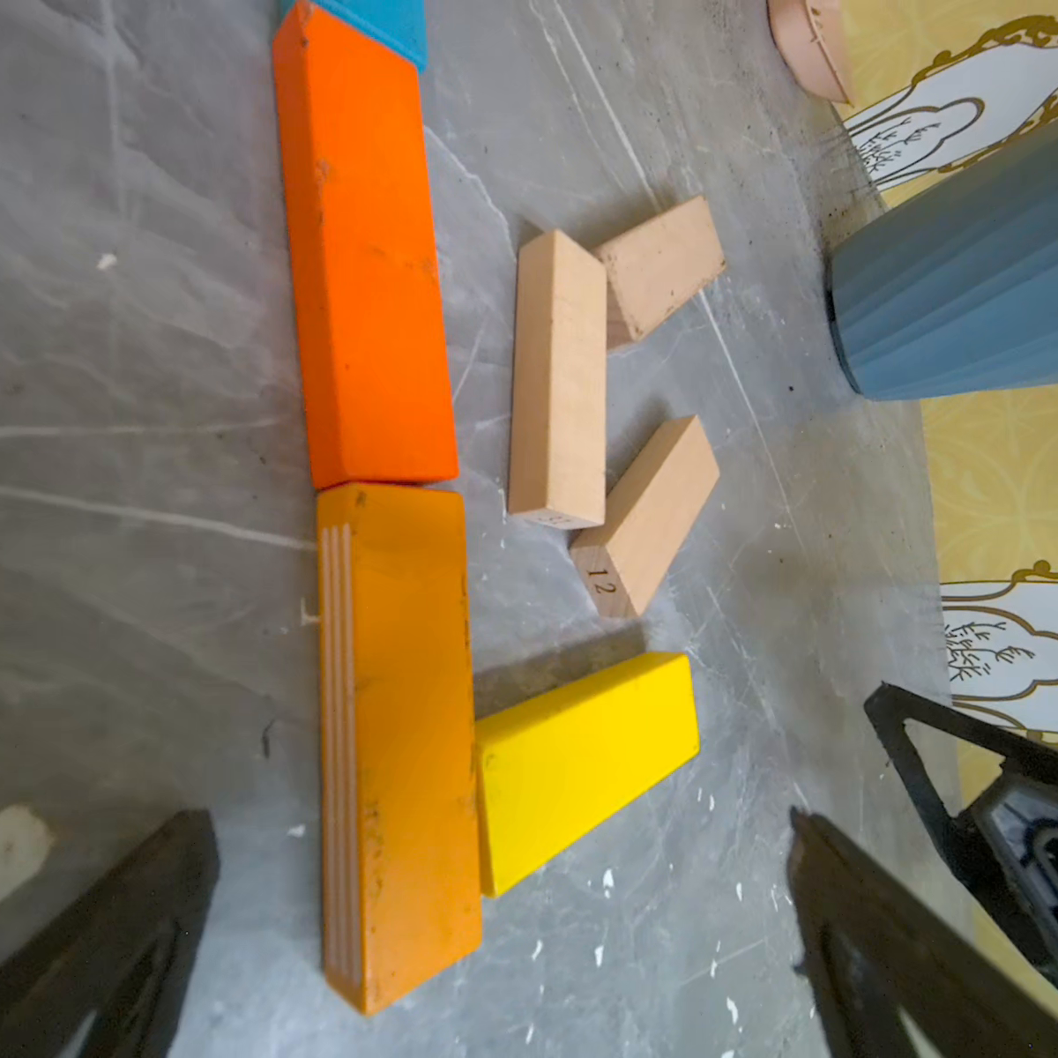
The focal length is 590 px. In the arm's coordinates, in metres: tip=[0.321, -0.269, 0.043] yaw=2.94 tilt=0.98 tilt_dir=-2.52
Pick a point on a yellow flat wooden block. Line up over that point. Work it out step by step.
Yellow flat wooden block: at (581, 769)
Where the gripper would land: (403, 816)
Gap right in the image: about 0.051 m
Gap up in the image: about 0.001 m
Image right, in the arm's axes = (cos(yaw), sin(yaw)) = (cos(2.94), sin(2.94)) = (-0.980, 0.200)
Image up, in the arm's axes = (-sin(yaw), cos(yaw)) = (-0.200, -0.980)
Move = gap right * image right + gap up * image up = 0.051 * (-0.980, 0.200) + 0.001 * (-0.200, -0.980) = (-0.050, 0.009) m
Goal = tip + move = (0.321, -0.269) + (-0.050, 0.009) = (0.271, -0.260) m
Length of the move = sqrt((-0.050)^2 + 0.009^2) = 0.051 m
Already lined up (within 0.02 m)? 0.051 >= 0.02, so no
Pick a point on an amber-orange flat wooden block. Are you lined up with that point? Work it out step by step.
Amber-orange flat wooden block: at (398, 733)
Where the gripper would land: (403, 816)
Gap right in the image: about -0.002 m
Gap up in the image: about 0.015 m
Image right, in the arm's axes = (cos(yaw), sin(yaw)) = (cos(2.94), sin(2.94)) = (-0.980, 0.200)
Image up, in the arm's axes = (-sin(yaw), cos(yaw)) = (-0.200, -0.980)
Move = gap right * image right + gap up * image up = -0.002 * (-0.980, 0.200) + 0.015 * (-0.200, -0.980) = (-0.001, -0.015) m
Goal = tip + move = (0.321, -0.269) + (-0.001, -0.015) = (0.320, -0.284) m
Length of the move = sqrt((-0.001)^2 + (-0.015)^2) = 0.015 m
Lined up (within 0.02 m)? 0.015 < 0.02, so yes
